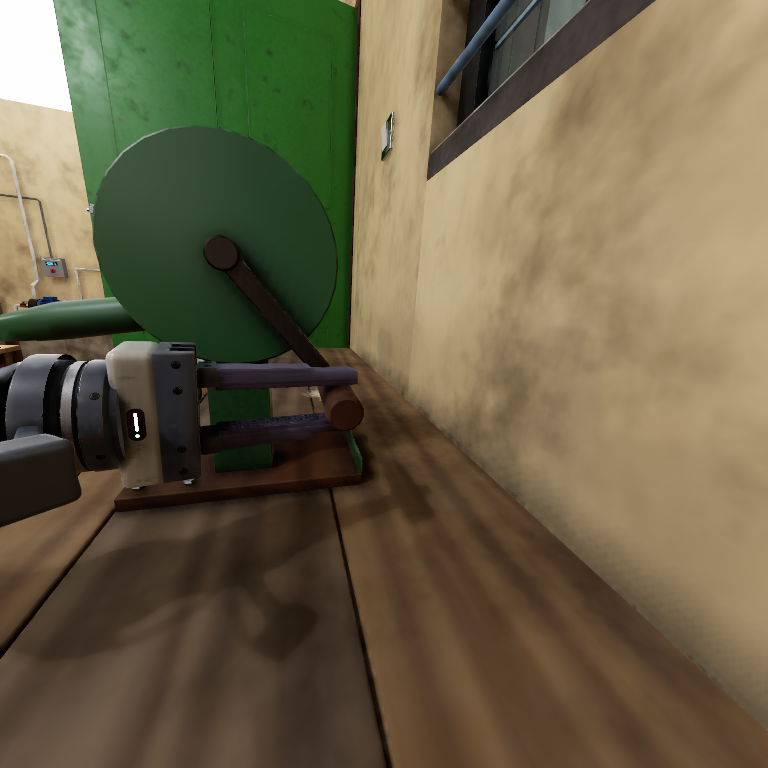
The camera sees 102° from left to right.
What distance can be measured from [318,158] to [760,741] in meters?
1.621

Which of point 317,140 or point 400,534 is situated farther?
point 317,140

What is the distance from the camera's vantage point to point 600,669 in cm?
19.2

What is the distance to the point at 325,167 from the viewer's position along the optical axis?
4.171ft

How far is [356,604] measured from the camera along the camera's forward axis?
22.4 cm

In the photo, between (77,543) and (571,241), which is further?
(571,241)

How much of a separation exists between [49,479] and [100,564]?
0.658 ft

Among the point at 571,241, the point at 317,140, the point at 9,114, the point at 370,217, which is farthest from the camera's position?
the point at 9,114

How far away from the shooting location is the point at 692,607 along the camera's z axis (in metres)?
0.226

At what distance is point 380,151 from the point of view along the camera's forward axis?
945mm

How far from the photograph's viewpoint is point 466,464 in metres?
0.424

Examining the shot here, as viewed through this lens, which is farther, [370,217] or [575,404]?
[370,217]

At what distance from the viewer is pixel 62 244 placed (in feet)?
10.962

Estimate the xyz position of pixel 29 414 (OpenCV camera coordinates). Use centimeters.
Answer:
(-16.1, 1.4, 14.0)

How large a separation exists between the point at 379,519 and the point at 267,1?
1.699m

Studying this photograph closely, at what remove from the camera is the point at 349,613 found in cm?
21.5

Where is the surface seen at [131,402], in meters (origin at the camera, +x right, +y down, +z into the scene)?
(-0.137, 0.010, 0.167)

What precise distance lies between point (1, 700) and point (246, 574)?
0.123 metres

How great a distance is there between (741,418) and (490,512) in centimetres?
21.0

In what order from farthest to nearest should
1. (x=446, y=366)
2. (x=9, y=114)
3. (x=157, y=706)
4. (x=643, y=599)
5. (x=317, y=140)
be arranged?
(x=9, y=114)
(x=317, y=140)
(x=446, y=366)
(x=643, y=599)
(x=157, y=706)

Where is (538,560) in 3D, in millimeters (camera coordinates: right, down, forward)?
(136, 155, 271)

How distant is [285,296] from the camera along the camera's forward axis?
302 millimetres

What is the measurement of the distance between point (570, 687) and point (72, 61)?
1747mm
